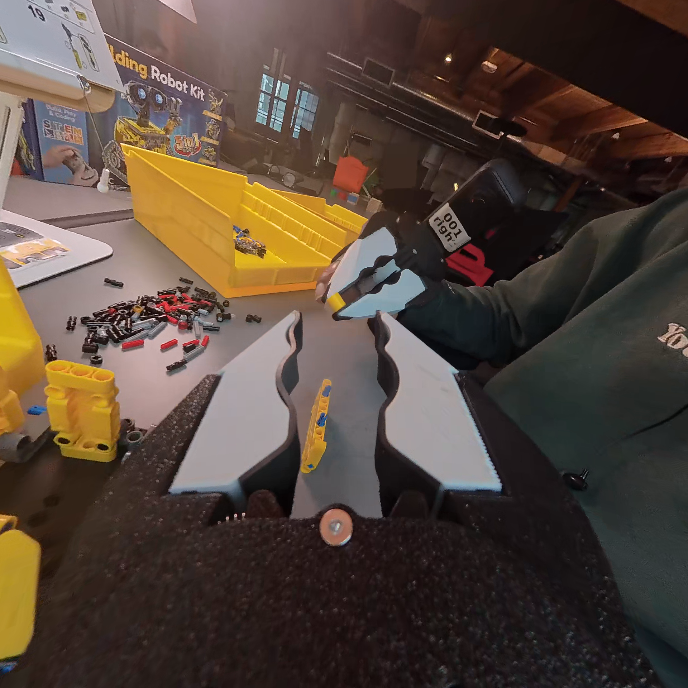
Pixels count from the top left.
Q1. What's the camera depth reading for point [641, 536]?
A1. roughly 6.9 in

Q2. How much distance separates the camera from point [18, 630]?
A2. roughly 3.4 in

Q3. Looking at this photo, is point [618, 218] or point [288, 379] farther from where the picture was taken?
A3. point [618, 218]

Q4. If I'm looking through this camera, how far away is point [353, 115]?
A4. roughly 184.1 in

